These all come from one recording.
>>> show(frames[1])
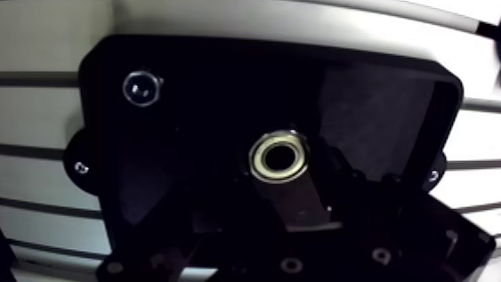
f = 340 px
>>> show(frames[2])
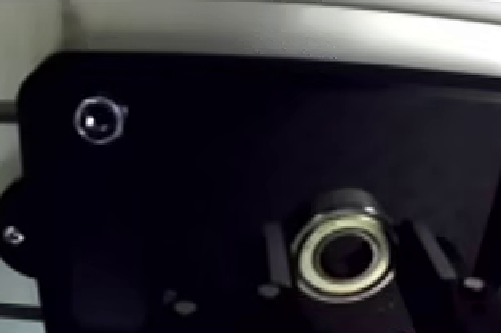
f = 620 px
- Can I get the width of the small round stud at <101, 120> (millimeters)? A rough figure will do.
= 18
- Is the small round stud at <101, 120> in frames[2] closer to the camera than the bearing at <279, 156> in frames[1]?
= no
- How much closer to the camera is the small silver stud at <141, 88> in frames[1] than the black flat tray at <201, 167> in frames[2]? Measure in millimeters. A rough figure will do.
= 71
